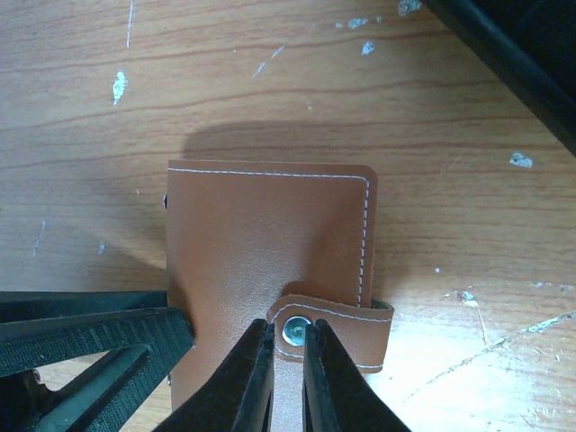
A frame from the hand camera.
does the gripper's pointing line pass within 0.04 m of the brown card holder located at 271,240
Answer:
Yep
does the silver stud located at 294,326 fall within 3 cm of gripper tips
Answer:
Yep
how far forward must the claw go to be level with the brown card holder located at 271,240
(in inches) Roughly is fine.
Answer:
1 in
